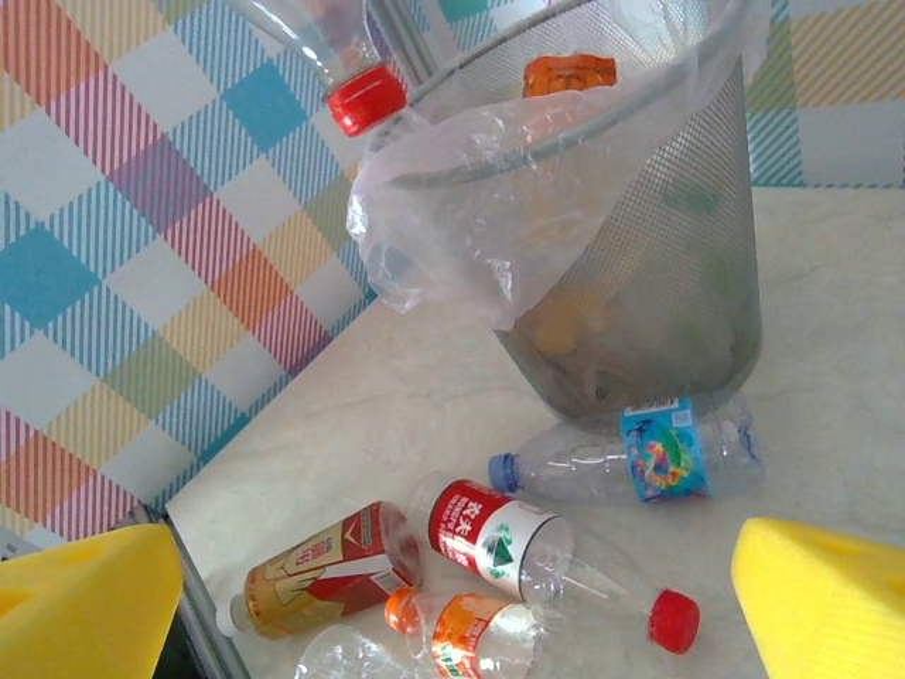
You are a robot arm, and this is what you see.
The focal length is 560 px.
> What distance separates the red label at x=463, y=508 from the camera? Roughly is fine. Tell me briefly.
The depth is 413 millimeters.
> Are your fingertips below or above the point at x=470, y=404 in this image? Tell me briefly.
The fingertips appear below the point at x=470, y=404 in the image.
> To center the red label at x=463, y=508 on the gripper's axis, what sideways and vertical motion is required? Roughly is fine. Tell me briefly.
You'd move 10 millimeters to the right and 221 millimeters down.
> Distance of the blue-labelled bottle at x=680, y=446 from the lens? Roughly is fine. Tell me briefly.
Maybe 367 millimeters.
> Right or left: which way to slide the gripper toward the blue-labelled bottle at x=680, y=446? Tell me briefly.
For the blue-labelled bottle at x=680, y=446, it's right.
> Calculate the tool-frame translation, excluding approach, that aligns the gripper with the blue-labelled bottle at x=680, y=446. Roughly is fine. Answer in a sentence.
It's 153 millimeters to the right and 152 millimeters down in the gripper's frame.
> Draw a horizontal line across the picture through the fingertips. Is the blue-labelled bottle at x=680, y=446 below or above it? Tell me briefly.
The blue-labelled bottle at x=680, y=446 appears above the fingertips in the picture.
